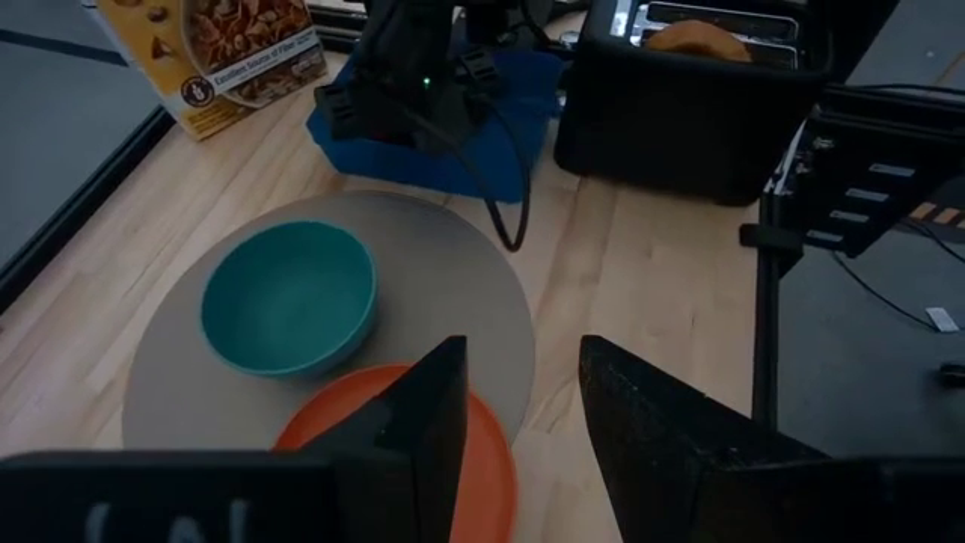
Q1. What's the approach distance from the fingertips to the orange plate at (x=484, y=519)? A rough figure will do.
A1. about 19 cm

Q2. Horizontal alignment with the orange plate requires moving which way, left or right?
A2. left

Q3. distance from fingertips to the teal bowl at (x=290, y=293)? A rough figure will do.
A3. about 41 cm

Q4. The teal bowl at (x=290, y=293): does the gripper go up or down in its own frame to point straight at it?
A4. down

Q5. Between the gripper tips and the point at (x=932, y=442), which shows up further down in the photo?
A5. the point at (x=932, y=442)

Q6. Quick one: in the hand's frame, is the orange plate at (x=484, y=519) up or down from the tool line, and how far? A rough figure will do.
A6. down: 24 cm

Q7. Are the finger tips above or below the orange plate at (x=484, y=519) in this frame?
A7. above

